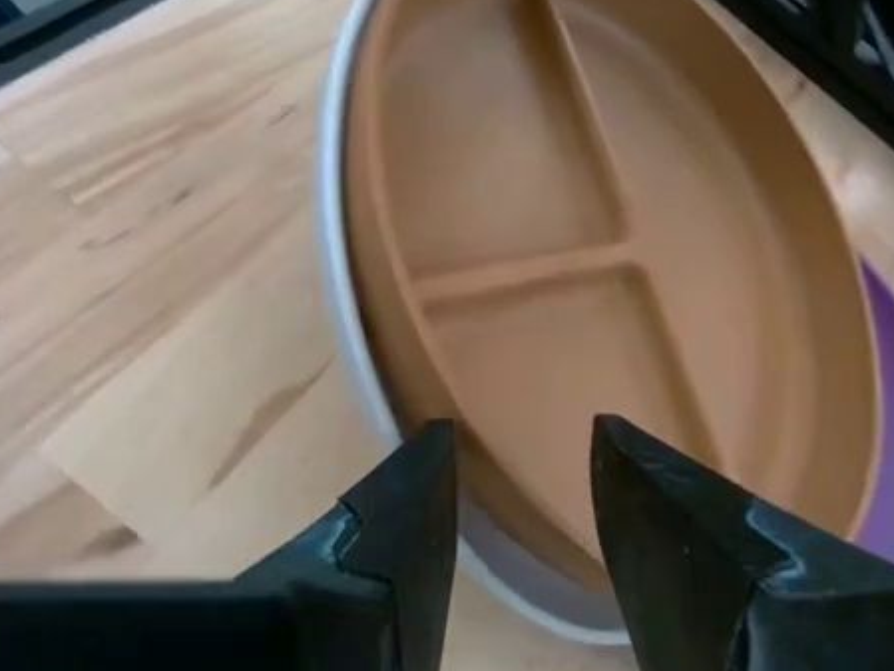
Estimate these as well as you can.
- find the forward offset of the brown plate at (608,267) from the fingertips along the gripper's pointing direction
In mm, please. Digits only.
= 68
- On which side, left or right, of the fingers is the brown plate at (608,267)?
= right
